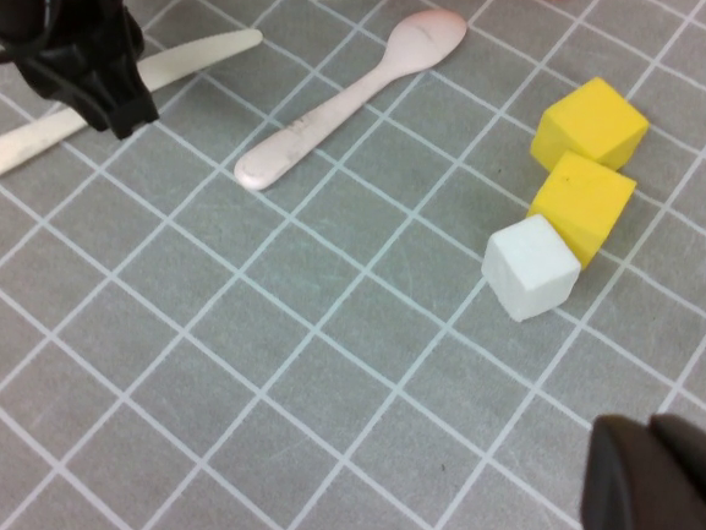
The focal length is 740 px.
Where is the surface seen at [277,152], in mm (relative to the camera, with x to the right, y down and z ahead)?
(-40, -59, 389)

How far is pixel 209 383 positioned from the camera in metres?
0.346

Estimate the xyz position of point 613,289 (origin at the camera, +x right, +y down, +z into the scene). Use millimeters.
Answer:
(130, 12, 373)

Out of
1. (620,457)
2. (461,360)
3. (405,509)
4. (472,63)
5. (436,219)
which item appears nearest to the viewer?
(620,457)

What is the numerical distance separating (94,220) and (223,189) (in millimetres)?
67

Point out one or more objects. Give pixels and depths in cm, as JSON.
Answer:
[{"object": "white knife", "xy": [59, 130], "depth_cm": 40.2}]

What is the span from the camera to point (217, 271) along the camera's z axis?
14.52 inches

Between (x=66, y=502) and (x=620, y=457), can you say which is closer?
(x=620, y=457)

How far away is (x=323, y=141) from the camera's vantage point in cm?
39.9

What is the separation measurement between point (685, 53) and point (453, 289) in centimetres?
20.6

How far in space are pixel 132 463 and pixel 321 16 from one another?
0.266 metres

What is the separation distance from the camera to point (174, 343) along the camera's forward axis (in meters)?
0.354

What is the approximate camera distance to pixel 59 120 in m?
0.404

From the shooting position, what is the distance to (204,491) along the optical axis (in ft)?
1.073

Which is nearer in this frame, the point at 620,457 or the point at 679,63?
the point at 620,457

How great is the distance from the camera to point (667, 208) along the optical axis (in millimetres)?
394

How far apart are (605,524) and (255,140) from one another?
12.75 inches

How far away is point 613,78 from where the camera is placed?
421 mm
